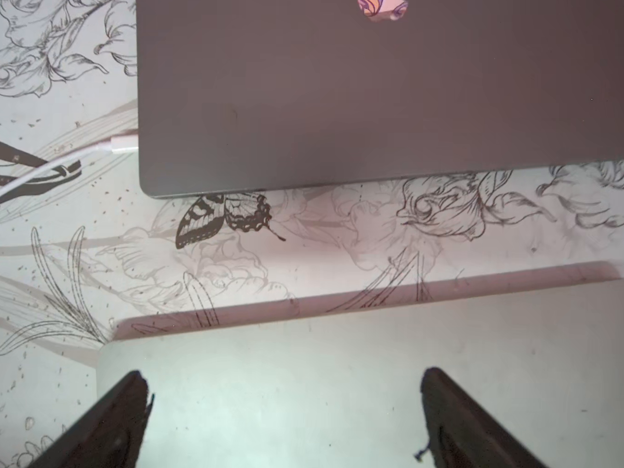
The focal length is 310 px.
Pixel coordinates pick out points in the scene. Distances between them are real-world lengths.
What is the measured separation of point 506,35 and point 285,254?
18.4 centimetres

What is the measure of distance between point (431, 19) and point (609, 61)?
0.11 m

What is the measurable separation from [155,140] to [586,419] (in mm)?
276

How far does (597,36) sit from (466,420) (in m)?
0.24

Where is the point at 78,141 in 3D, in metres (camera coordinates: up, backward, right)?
(0.056, -0.184, -0.152)

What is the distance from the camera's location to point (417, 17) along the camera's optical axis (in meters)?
0.19

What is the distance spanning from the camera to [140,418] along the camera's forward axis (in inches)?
3.61

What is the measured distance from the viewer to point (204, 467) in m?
0.17

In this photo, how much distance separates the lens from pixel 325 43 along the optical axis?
0.610 feet

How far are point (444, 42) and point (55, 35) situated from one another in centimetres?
25.5

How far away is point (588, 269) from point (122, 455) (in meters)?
0.25

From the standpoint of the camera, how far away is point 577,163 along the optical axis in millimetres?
199

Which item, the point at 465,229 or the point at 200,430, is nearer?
the point at 200,430

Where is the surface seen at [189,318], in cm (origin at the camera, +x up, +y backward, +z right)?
(-4.7, -18.3, -7.4)

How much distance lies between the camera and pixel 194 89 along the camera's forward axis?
179 mm

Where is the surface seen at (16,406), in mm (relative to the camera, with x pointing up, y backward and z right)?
(-95, -172, -174)

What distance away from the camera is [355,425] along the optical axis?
175 millimetres

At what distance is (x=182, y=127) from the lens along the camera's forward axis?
0.18 meters

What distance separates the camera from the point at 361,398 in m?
0.18

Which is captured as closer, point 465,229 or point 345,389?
point 345,389
